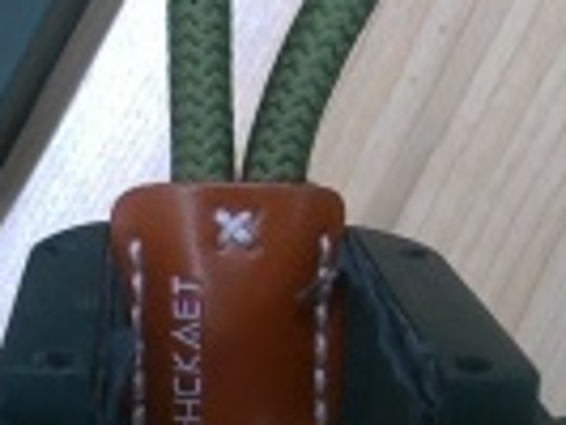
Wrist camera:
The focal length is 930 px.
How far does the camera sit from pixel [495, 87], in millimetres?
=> 235 millimetres
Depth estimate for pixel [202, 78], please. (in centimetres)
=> 10.4 centimetres
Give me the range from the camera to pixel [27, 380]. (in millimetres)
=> 77 millimetres
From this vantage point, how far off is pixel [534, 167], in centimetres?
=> 23.5 centimetres
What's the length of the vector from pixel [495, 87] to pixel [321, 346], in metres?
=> 0.146 metres
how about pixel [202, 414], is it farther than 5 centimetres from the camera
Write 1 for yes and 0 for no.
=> 1
